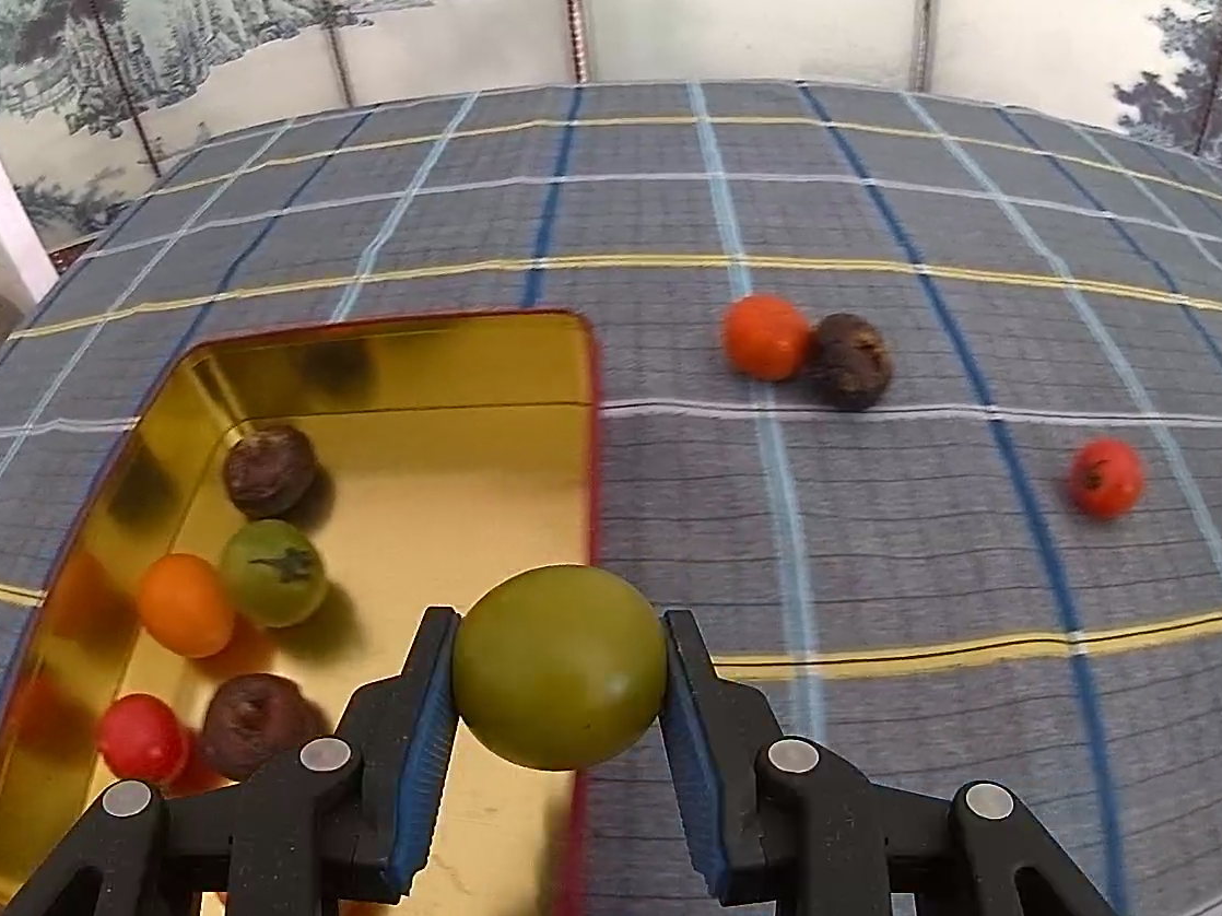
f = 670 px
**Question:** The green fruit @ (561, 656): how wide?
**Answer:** 3.4 centimeters

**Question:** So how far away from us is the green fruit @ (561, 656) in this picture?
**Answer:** 9.6 centimeters

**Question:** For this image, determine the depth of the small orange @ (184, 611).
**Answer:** 19.1 centimeters

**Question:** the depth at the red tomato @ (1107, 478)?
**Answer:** 18.7 centimeters

